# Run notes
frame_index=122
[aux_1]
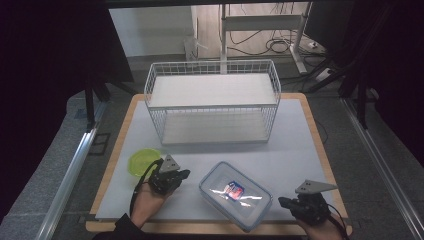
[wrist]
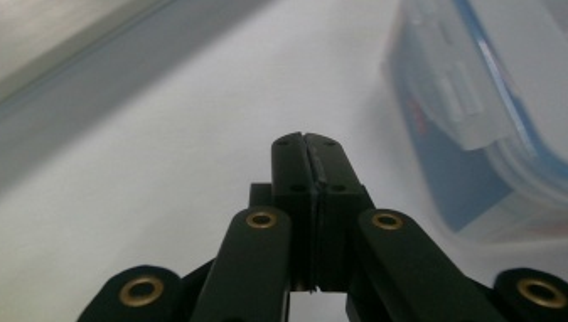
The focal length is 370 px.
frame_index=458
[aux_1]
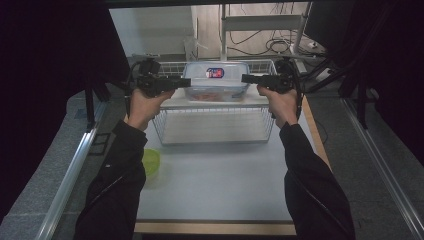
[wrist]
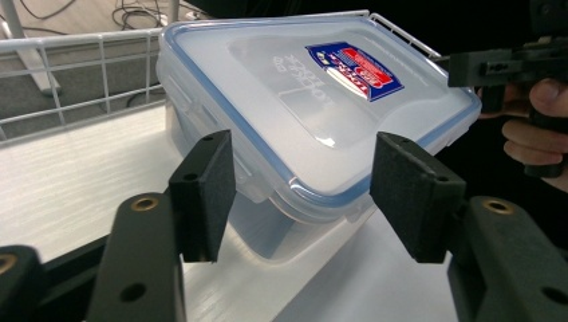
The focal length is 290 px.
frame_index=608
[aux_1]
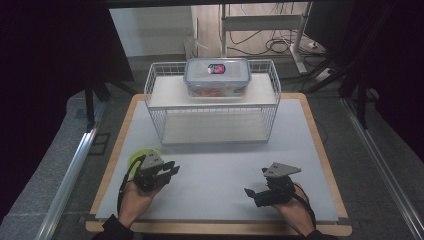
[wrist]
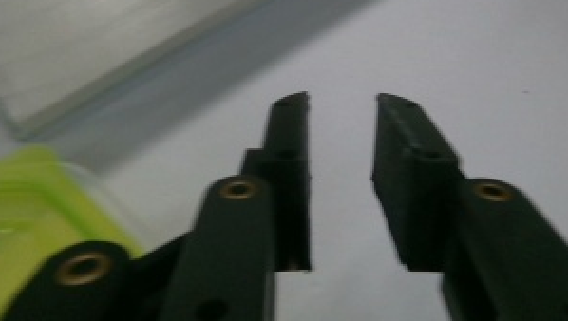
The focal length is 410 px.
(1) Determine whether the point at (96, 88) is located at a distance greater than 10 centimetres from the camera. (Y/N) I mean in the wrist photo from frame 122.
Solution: Y.
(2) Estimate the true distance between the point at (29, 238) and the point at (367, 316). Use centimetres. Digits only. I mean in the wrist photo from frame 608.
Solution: 14.3
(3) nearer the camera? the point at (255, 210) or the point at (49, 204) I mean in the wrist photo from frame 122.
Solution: point at (255, 210)
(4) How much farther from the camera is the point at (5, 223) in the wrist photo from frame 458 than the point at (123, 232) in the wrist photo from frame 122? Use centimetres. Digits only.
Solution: 14.8
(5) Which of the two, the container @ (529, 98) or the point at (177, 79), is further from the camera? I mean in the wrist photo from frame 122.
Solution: point at (177, 79)
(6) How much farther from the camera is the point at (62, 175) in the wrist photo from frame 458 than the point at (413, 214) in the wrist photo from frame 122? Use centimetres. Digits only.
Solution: 19.3
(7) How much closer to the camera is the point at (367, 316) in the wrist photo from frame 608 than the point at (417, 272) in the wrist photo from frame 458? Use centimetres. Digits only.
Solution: 26.8
